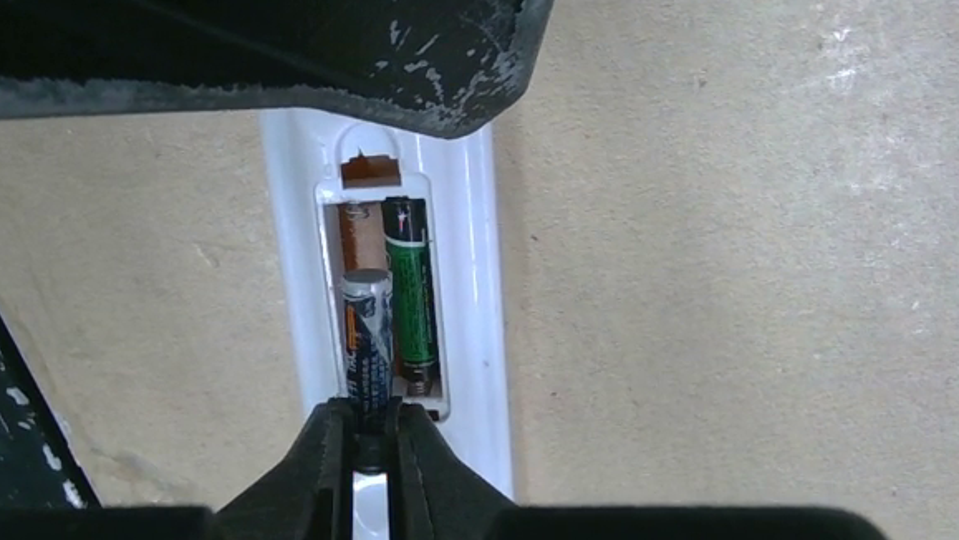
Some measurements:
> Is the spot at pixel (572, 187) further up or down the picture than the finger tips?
In the picture, the spot at pixel (572, 187) appears further up.
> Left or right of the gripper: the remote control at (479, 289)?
Confirmed: right.
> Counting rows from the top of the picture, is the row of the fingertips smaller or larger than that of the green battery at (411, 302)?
The row number is larger for the fingertips.
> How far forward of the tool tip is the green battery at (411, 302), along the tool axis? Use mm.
It's 17 millimeters.
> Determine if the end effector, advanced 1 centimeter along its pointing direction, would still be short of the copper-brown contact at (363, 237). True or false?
True
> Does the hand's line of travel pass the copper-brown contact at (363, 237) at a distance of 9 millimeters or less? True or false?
False
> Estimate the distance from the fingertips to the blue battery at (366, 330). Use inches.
The blue battery at (366, 330) is 0.7 inches away.
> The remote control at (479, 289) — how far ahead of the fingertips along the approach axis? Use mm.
Still 20 millimeters.
